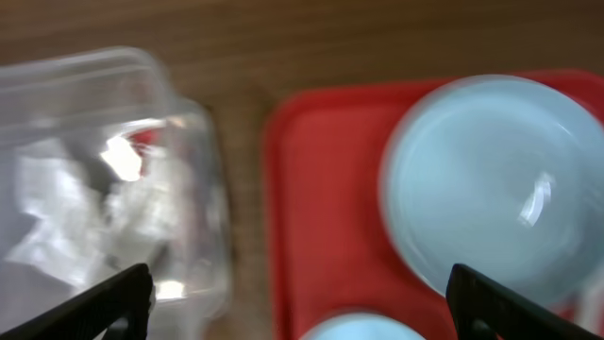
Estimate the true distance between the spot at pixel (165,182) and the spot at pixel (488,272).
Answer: 10.5 in
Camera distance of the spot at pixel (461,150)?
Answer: 10.1 in
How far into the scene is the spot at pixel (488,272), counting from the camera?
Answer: 9.8 in
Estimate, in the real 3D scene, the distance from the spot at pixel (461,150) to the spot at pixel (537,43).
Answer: 4.7 in
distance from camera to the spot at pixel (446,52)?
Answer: 10.6 in
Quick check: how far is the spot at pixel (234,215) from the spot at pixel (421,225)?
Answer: 6.2 in
